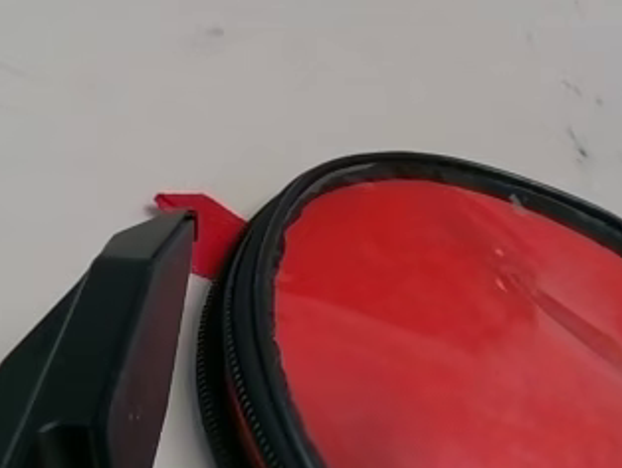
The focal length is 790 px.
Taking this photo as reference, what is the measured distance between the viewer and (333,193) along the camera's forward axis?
0.235 m

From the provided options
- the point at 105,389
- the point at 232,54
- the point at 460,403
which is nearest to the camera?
the point at 105,389

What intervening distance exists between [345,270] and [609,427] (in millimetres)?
84

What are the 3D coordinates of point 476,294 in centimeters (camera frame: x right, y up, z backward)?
(4.8, -1.8, -22.8)

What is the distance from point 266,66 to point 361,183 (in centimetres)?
7.7

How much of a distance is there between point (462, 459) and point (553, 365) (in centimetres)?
4.4

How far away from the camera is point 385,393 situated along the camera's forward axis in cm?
20.0

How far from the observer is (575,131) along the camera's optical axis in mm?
340

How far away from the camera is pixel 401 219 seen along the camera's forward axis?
0.773 feet

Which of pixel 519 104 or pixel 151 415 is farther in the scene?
pixel 519 104

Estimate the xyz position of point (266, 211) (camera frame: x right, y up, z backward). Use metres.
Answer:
(-0.012, 0.006, -0.217)

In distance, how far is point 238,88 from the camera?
0.916ft

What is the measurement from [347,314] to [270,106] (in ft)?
0.319

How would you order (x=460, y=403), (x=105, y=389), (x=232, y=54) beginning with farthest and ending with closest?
(x=232, y=54), (x=460, y=403), (x=105, y=389)

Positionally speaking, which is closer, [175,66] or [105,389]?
[105,389]

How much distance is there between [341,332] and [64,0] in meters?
0.159

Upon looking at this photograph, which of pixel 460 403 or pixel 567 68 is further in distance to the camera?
pixel 567 68

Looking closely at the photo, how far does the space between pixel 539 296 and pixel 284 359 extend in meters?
0.085

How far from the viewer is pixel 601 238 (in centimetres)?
25.5

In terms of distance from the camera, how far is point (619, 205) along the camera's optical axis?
0.315 metres

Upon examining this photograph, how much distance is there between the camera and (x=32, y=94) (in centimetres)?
24.3

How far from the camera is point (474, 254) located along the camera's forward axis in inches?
9.28

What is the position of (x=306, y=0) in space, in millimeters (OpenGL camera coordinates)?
(-2, 99, -333)
